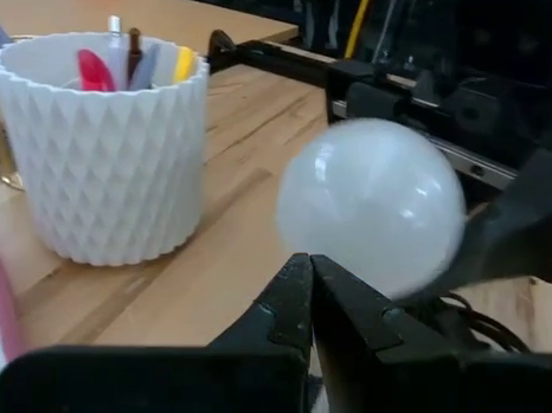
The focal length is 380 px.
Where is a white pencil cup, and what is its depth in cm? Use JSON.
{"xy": [100, 141], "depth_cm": 19.6}
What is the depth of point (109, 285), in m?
0.245
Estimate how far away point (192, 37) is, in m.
0.764
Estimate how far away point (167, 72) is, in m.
0.258
